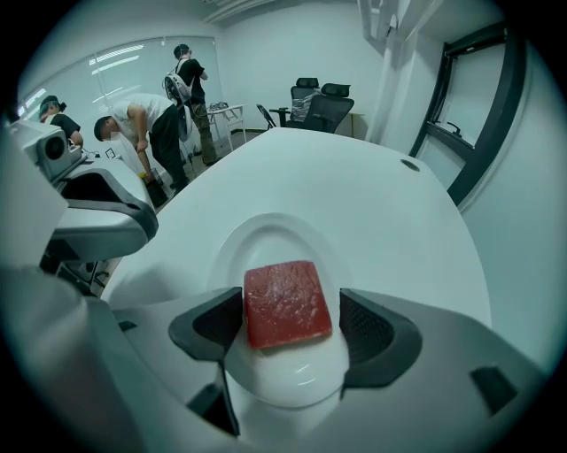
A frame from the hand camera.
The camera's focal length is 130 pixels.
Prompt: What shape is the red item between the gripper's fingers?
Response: Roughly a square slab

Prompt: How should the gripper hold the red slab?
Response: Gently, without squeezing it hard

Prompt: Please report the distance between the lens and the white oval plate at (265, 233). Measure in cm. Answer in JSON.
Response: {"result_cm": 15.4}

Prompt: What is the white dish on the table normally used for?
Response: Serving or holding food

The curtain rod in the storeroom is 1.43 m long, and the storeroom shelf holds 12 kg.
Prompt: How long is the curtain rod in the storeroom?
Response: The curtain rod in the storeroom is 1.43 m long.

